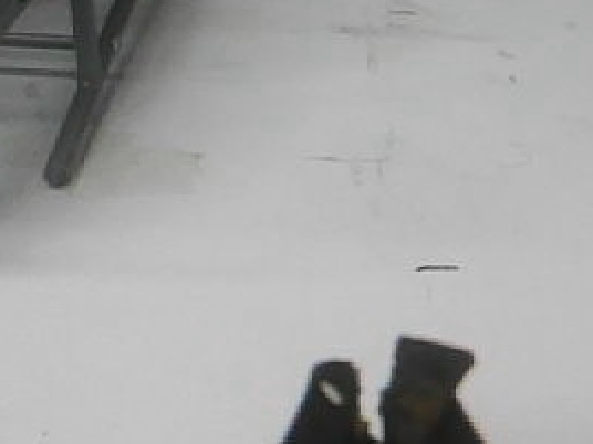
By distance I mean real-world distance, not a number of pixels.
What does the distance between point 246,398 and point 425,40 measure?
0.830 feet

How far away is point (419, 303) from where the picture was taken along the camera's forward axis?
376mm

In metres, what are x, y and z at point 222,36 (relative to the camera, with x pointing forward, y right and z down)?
(0.544, -0.037, -0.093)

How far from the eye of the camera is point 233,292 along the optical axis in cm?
38.4

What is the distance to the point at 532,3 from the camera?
56.6 centimetres

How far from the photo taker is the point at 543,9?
559mm

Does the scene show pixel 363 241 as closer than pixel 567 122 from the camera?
Yes

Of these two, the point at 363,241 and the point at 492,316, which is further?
the point at 363,241

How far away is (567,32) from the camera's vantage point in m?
0.537

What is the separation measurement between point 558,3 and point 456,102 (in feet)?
0.400

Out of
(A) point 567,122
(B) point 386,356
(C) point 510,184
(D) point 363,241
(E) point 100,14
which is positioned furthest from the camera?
(E) point 100,14

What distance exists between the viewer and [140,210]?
42.4cm

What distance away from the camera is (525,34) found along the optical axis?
1.760 ft

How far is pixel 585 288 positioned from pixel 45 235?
0.198m

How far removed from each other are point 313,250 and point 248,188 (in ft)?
0.155

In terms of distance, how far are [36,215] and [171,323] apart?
0.085 meters

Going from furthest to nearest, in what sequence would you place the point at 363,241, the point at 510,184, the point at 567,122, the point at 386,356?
the point at 567,122, the point at 510,184, the point at 363,241, the point at 386,356

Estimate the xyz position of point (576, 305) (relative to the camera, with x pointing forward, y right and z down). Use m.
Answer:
(0.372, 0.096, 0.029)

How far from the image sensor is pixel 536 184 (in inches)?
16.99

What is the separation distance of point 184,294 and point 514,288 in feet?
0.377

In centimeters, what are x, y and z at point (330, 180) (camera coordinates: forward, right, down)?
(43.9, 1.4, -1.7)

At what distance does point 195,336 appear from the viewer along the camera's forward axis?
0.366m

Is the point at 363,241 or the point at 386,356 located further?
the point at 363,241
